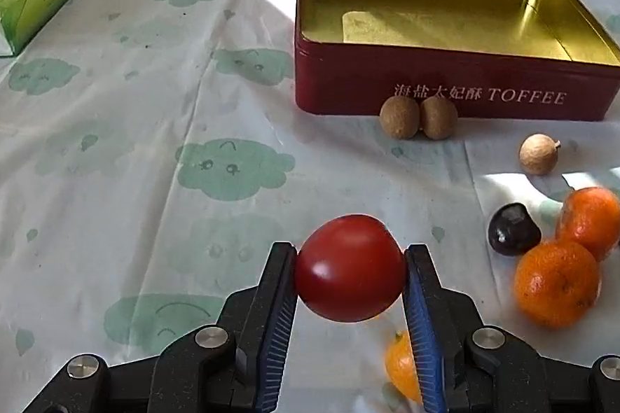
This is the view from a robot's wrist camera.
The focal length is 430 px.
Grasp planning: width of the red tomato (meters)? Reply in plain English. Probably around 0.029 m.
